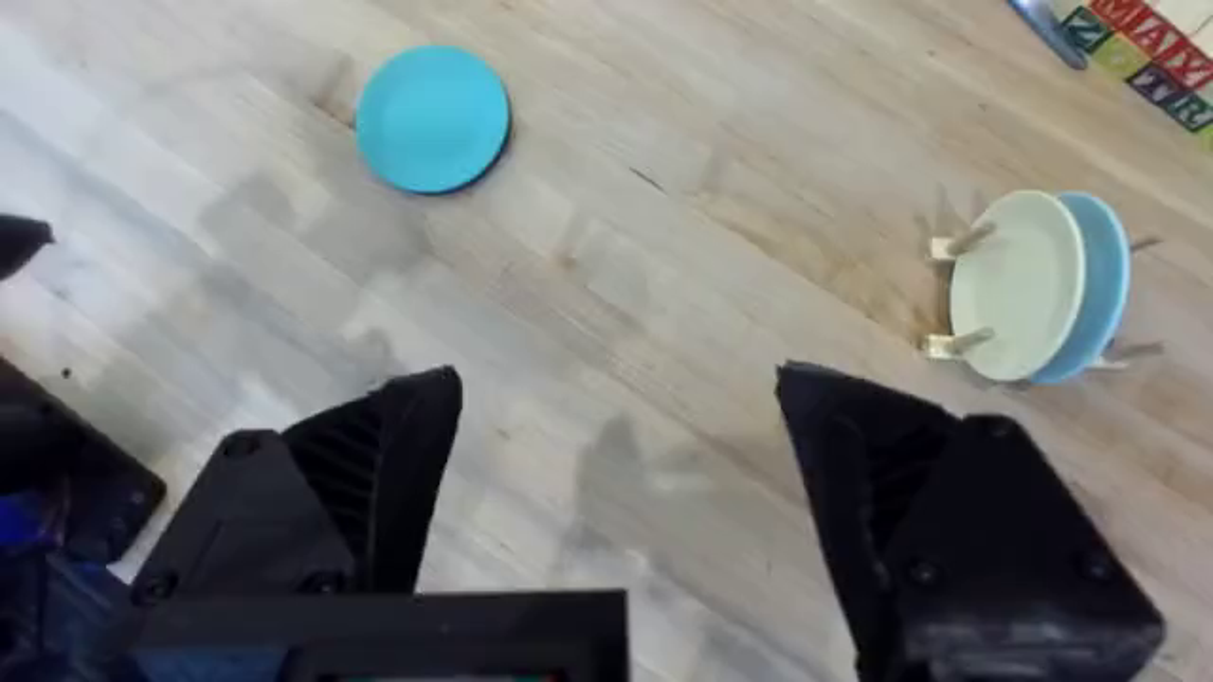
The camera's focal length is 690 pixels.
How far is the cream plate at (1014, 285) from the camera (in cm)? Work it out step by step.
Actual span ≈ 11.5 cm
Edges: (975, 370), (1060, 201)
Apparent span = √((1060 - 975)² + (370 - 201)²) = 189 px
Distance = focal length · actual span / apparent span = 690 · 11.5 / 189 = 42.0 cm
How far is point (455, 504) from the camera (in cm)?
48.6
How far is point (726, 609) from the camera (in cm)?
46.6
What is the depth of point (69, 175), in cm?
53.6
